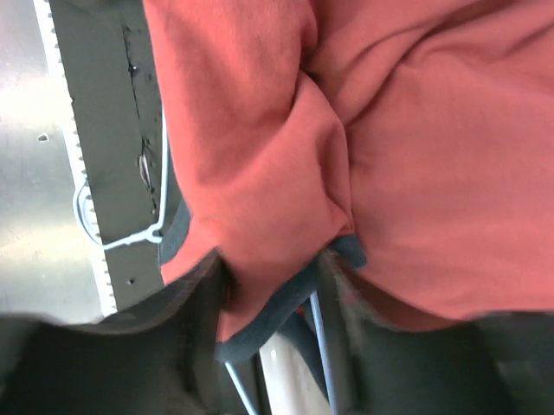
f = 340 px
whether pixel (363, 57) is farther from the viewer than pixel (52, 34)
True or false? False.
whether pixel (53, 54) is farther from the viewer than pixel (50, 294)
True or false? False.
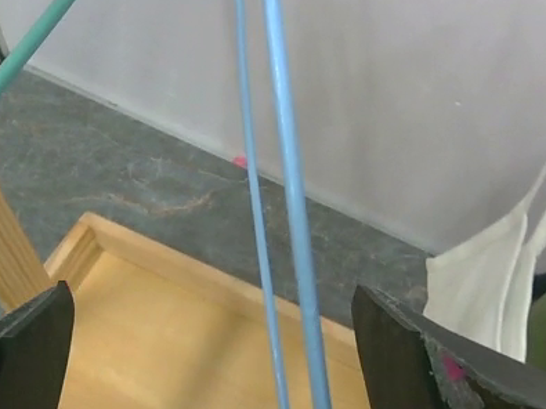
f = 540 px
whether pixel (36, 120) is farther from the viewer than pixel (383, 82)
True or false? True.
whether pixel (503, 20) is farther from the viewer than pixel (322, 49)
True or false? False.
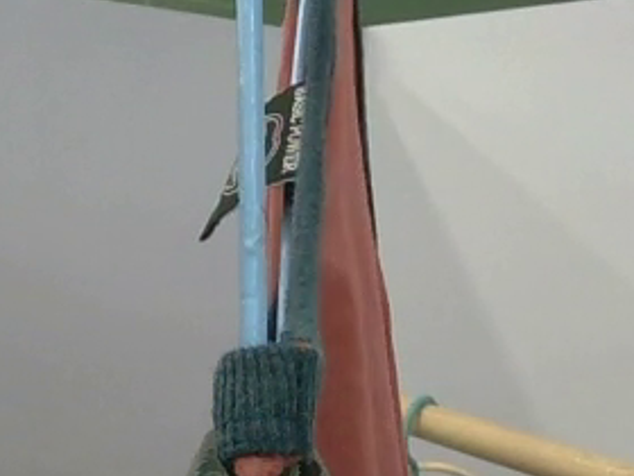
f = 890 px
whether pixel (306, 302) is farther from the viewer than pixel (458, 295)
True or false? False.
